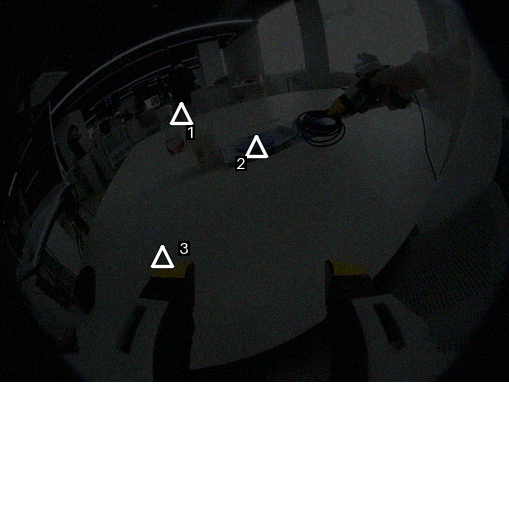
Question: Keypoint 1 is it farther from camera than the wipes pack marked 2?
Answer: yep

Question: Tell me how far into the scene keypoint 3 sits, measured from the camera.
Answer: around 215 mm

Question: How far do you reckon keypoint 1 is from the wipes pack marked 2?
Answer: around 2640 mm

